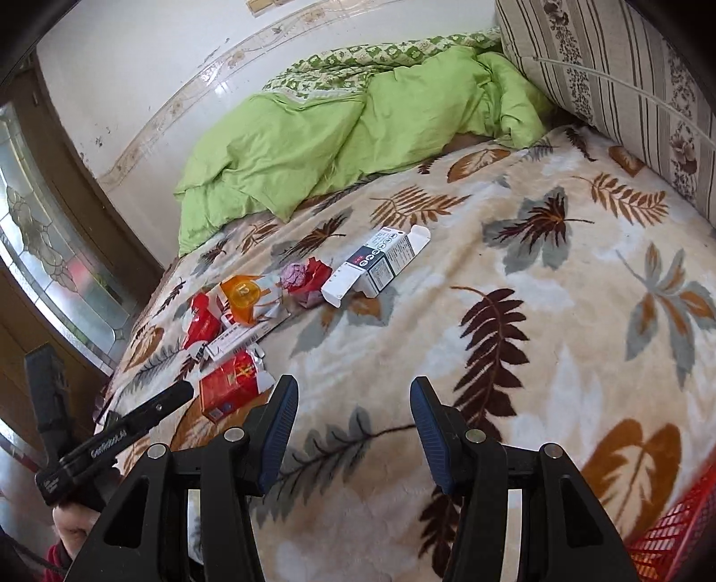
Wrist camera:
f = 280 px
The small white box at [384, 255] and the leaf-patterned blanket at [555, 310] differ in depth, and the closer of them is the leaf-patterned blanket.
The physical width of the small white box at [384, 255] comes out to 0.049 meters.
